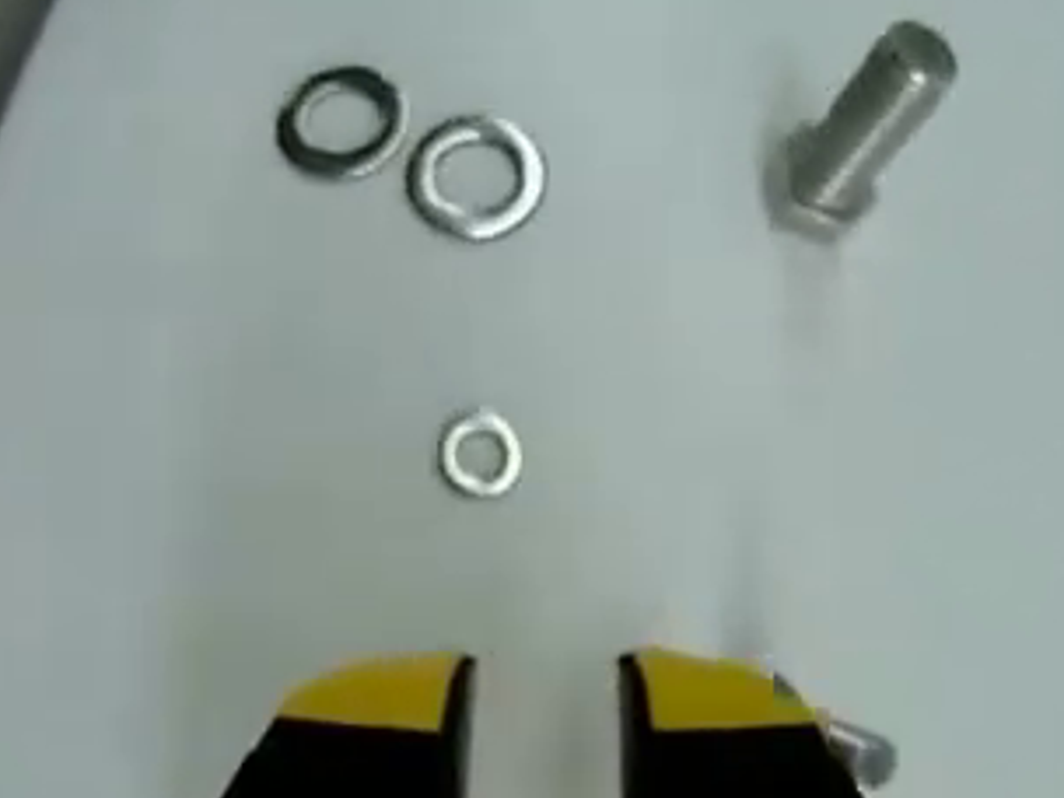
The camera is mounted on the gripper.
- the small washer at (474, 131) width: 3cm
